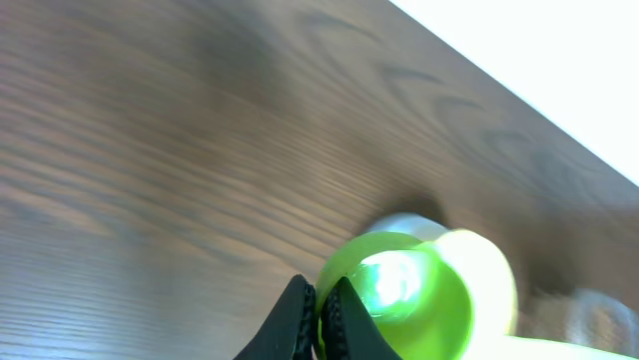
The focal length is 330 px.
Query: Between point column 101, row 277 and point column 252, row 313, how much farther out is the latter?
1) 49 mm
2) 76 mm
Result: 1)
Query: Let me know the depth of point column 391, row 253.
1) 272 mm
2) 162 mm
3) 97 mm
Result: 3)
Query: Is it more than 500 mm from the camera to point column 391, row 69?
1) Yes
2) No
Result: 2)
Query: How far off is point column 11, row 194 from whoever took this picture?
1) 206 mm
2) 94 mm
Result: 1)
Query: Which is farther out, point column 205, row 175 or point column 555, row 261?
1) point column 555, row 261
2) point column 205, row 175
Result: 1)
